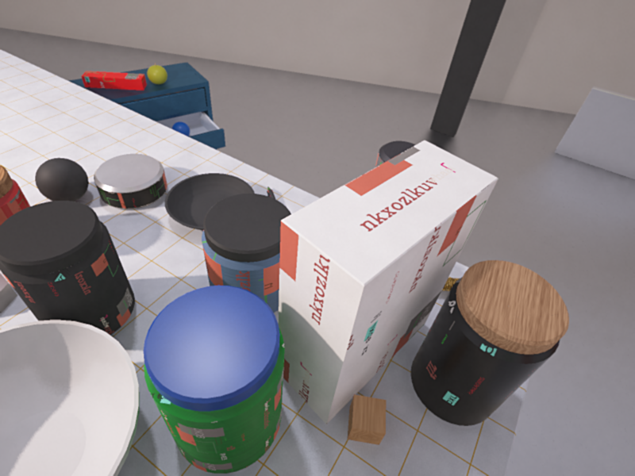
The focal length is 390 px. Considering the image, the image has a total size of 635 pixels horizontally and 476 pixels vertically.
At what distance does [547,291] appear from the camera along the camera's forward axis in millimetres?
277

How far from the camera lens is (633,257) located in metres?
1.685

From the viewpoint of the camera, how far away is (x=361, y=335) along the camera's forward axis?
25.0 cm

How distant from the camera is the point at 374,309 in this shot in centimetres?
23.7

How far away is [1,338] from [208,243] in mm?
175

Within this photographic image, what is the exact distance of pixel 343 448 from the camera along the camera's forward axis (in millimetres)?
319

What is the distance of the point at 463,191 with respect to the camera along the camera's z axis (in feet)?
0.863

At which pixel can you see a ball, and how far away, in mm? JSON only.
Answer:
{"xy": [61, 179], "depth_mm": 463}

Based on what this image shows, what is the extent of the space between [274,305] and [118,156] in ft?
1.036

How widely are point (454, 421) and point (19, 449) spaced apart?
13.70 inches

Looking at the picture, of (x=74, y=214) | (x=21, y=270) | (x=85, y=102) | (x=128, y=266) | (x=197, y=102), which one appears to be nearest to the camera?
(x=21, y=270)

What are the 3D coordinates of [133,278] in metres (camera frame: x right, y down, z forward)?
(-0.202, 0.045, 0.424)

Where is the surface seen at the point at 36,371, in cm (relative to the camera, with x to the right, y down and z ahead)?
(-23.5, 11.2, 32.4)

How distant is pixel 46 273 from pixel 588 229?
6.892 feet

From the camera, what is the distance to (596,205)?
6.369 ft

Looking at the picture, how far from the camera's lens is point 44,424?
0.310m

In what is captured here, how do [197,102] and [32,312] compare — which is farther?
[197,102]

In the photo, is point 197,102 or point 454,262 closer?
point 454,262

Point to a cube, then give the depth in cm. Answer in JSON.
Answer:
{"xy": [367, 420], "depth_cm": 31.1}

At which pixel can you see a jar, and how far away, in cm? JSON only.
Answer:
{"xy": [66, 265], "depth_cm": 29.7}
